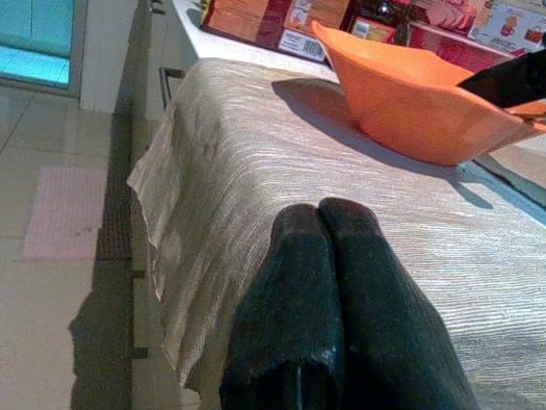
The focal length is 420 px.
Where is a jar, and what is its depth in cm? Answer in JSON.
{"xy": [381, 7], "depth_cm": 48.3}
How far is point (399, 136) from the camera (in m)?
0.285
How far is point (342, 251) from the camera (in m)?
0.075
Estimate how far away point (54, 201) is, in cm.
119.6
